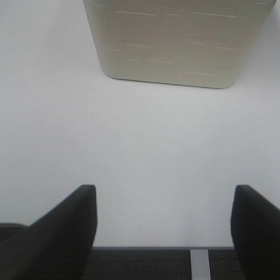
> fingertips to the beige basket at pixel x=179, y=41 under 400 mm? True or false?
true
